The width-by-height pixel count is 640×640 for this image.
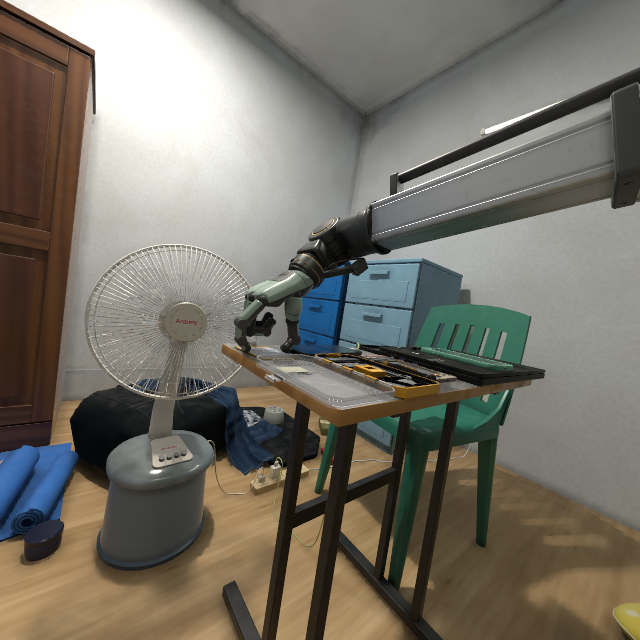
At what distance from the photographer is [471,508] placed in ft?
3.628

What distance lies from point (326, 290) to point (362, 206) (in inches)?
42.22

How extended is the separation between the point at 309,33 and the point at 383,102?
79.1cm

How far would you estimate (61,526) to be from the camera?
70.9 centimetres

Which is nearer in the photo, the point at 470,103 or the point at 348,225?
the point at 348,225

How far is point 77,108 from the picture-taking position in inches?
40.29

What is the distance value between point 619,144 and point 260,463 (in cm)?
130.8

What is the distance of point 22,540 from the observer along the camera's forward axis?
2.328ft

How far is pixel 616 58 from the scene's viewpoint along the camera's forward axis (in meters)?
1.286

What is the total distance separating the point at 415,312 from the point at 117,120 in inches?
73.93

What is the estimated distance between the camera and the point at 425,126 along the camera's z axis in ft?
6.711

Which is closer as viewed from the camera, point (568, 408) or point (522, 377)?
point (522, 377)

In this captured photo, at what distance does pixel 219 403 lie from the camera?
118.3 centimetres

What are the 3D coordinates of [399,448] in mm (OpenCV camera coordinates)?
(200, 324, 697)

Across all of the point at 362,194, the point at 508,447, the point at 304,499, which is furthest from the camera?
the point at 362,194

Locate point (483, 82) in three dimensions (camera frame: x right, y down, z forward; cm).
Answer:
(103.3, -150.1, 174.7)

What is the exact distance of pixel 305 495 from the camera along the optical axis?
3.399 ft

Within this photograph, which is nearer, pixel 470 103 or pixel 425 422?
pixel 425 422

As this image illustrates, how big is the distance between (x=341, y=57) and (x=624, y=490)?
2949 millimetres

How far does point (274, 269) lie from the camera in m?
2.176

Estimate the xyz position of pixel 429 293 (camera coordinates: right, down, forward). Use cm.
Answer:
(57.7, -14.0, 145.7)

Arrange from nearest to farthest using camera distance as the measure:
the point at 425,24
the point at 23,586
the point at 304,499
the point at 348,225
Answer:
the point at 348,225
the point at 23,586
the point at 304,499
the point at 425,24

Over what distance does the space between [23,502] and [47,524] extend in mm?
206
